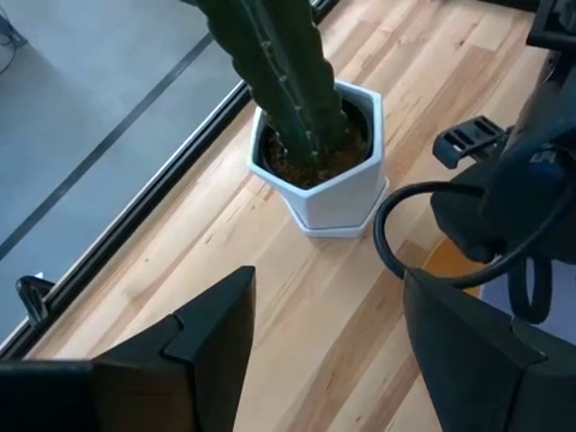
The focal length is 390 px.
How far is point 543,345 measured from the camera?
6.3 centimetres

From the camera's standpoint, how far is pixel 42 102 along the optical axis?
2310 mm

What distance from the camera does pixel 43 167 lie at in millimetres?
2058

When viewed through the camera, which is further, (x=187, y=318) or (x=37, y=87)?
(x=37, y=87)

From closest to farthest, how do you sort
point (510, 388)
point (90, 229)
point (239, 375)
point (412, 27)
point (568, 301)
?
point (510, 388) → point (239, 375) → point (568, 301) → point (412, 27) → point (90, 229)

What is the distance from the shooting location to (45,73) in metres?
2.435

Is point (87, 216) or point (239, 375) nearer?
point (239, 375)

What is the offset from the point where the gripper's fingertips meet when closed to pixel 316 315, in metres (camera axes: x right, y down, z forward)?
(0.018, 0.091, 0.326)

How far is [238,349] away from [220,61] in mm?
2253

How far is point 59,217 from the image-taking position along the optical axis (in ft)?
6.152

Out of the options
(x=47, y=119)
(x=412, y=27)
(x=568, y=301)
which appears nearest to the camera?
(x=568, y=301)

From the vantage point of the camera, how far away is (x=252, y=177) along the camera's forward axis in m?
0.545

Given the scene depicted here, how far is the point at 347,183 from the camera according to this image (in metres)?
0.351

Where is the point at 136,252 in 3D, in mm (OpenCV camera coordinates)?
(-206, 50, 535)

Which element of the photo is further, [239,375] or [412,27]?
[412,27]

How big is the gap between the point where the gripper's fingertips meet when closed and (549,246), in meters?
0.129

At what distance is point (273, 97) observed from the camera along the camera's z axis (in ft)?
0.976

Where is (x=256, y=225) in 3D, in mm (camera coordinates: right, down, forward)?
(-41, 12, 508)

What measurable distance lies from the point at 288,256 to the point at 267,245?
33mm

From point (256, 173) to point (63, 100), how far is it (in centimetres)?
237.7

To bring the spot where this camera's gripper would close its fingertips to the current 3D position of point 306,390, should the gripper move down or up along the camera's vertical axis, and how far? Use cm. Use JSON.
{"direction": "down", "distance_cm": 16.2}

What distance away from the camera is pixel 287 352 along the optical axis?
42.4 cm

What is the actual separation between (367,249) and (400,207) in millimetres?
67

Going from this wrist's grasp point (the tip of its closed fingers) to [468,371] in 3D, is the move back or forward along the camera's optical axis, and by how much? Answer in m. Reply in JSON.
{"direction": "back", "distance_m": 0.037}

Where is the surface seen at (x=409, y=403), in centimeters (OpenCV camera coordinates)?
(12.0, 18.4, 37.3)

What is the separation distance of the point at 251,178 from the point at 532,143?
0.415 meters

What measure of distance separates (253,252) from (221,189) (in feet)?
0.369
